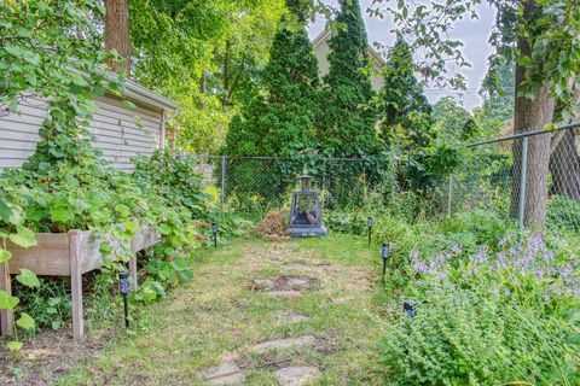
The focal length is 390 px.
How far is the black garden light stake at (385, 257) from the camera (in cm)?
352.3
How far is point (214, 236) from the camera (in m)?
5.211
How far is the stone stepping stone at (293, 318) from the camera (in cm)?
284.2
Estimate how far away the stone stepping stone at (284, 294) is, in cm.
337.7
